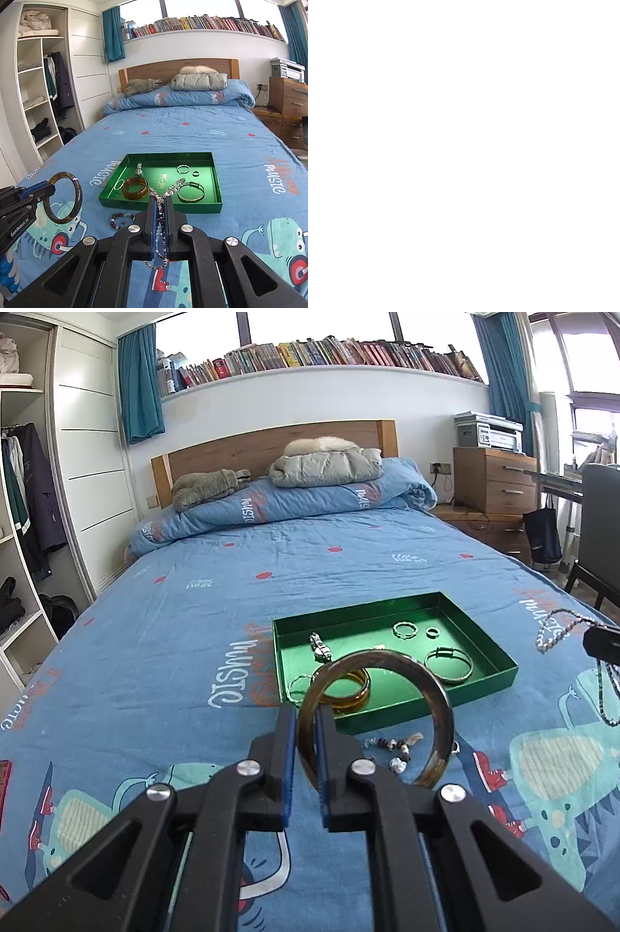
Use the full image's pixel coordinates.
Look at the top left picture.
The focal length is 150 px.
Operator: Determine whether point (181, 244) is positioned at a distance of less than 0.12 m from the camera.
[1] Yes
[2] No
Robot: [1]
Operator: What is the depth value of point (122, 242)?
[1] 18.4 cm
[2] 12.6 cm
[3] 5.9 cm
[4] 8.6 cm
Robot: [3]
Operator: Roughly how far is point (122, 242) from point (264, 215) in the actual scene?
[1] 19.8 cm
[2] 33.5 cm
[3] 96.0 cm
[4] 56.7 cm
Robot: [2]
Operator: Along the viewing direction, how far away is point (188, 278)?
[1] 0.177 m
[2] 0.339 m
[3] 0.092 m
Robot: [1]
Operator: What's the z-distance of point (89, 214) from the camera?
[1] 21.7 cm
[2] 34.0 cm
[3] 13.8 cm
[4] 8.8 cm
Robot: [2]
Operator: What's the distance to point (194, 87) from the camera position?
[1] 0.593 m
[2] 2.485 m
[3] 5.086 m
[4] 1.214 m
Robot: [4]
